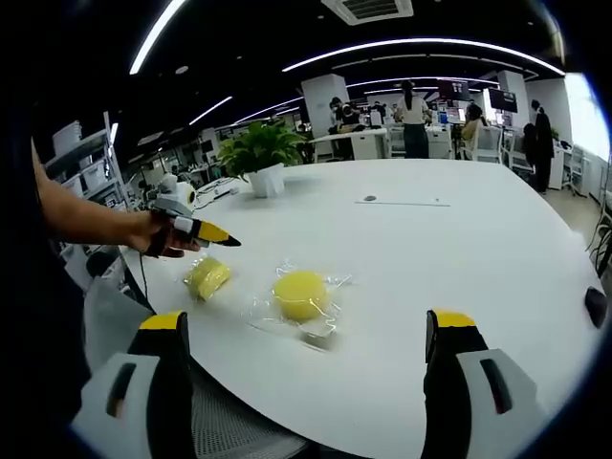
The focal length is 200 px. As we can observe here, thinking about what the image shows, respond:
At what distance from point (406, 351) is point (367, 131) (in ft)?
10.80

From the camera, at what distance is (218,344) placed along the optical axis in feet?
0.83

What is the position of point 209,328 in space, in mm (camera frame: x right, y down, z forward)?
(-168, 176, 286)

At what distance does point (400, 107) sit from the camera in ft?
7.01

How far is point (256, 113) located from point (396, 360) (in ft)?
21.20

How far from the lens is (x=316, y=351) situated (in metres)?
0.22

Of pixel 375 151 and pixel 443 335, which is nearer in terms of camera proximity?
pixel 443 335

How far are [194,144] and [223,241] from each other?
632.4cm

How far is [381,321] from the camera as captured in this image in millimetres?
240

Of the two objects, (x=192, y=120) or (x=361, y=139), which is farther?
(x=192, y=120)

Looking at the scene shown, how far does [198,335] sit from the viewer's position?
0.27 metres

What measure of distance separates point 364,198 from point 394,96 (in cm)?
614.6

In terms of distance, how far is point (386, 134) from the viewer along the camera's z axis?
2727 millimetres

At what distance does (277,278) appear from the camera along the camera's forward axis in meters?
0.38

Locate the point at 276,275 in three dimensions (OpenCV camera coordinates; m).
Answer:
(-0.060, 0.097, 0.384)

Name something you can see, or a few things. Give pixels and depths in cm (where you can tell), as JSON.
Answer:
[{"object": "round yellow block", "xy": [301, 294], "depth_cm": 27.4}, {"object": "white table", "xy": [459, 249], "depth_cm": 30.9}, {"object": "square yellow block", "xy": [207, 277], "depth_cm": 36.4}, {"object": "potted plant", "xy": [260, 153]}, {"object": "thin cable", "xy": [405, 202]}]

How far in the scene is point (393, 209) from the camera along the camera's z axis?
0.51 m

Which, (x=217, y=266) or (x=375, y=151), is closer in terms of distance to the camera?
(x=217, y=266)
